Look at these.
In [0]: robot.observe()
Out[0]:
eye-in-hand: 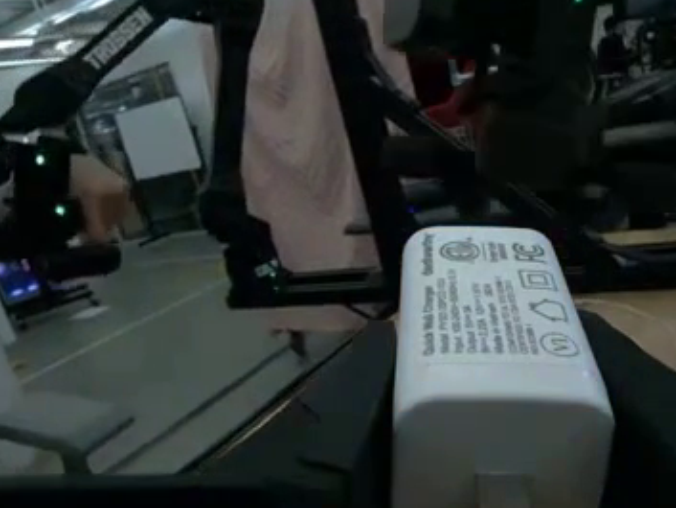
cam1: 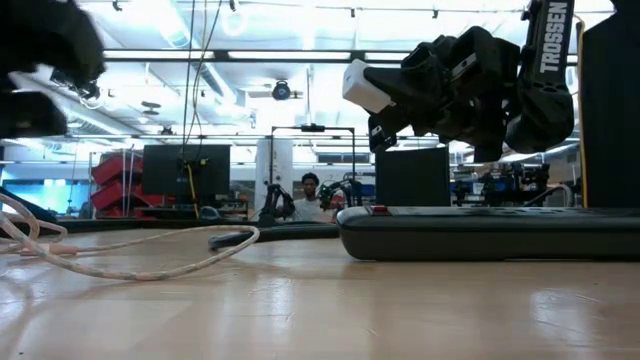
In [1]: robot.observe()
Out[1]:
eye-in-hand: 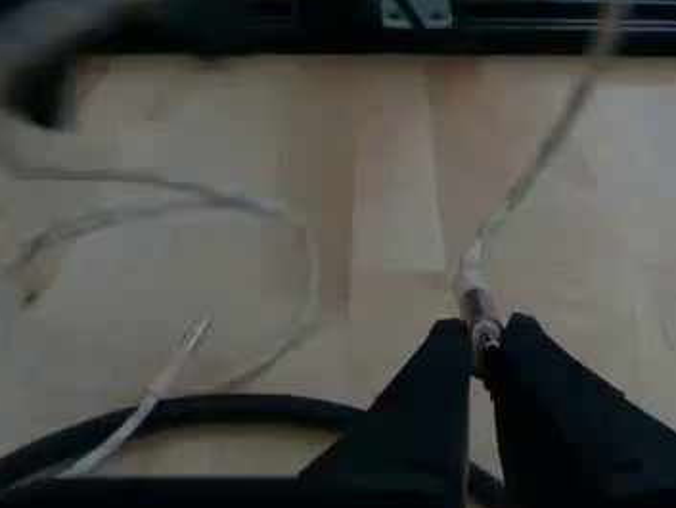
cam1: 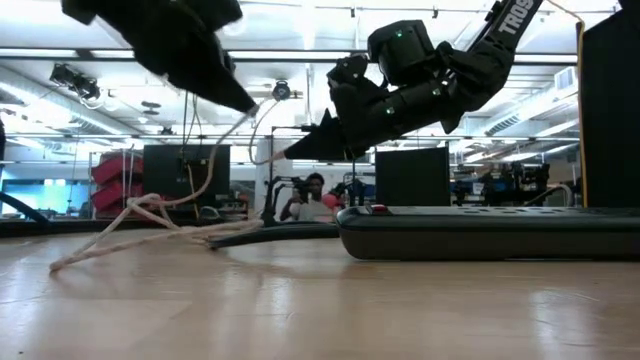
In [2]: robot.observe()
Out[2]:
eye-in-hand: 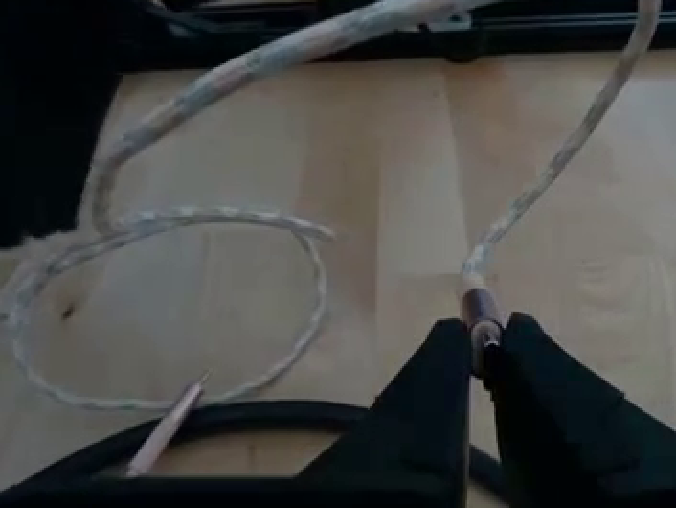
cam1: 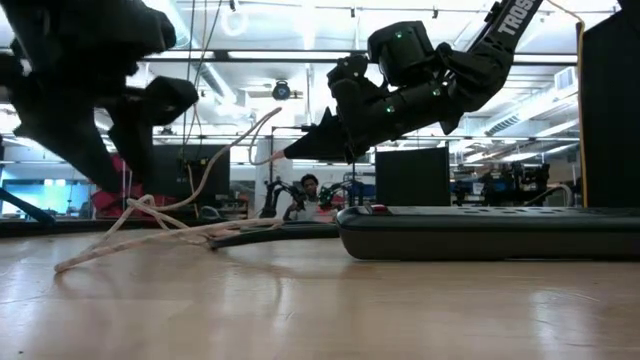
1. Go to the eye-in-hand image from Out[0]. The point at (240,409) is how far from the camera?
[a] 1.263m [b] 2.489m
[b] 2.489m
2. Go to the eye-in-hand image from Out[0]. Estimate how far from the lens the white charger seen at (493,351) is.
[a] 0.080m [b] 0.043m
[a] 0.080m
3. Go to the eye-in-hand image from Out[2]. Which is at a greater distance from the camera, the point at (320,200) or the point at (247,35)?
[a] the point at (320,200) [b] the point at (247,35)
[b] the point at (247,35)
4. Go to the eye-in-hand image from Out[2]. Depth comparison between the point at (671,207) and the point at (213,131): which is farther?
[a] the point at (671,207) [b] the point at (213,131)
[b] the point at (213,131)
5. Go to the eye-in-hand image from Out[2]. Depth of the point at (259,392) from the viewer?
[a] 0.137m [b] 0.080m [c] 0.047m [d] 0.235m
[d] 0.235m
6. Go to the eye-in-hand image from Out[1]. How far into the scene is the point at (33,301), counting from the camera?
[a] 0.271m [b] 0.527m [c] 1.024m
[a] 0.271m
